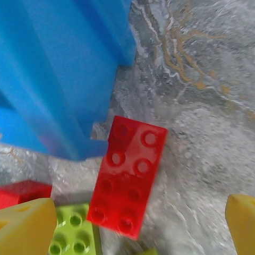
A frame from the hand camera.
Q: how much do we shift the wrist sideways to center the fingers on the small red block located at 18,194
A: 2.7 in left
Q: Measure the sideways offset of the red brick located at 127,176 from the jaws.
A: 0.3 in left
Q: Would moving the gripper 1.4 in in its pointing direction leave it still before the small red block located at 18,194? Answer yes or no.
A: no
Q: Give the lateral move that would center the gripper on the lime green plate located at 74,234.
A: 1.6 in left
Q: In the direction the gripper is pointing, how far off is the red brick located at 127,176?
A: 0.9 in
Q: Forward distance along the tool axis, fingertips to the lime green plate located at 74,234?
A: 0.7 in
